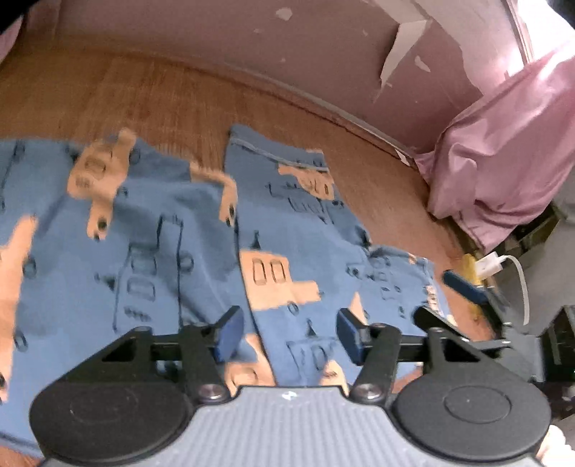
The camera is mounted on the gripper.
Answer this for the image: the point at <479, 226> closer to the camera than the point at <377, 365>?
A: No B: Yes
A
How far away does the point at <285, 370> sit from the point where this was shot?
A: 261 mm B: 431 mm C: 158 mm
C
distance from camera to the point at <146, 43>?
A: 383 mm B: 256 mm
B
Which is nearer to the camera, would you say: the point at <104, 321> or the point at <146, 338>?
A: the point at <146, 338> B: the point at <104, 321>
A
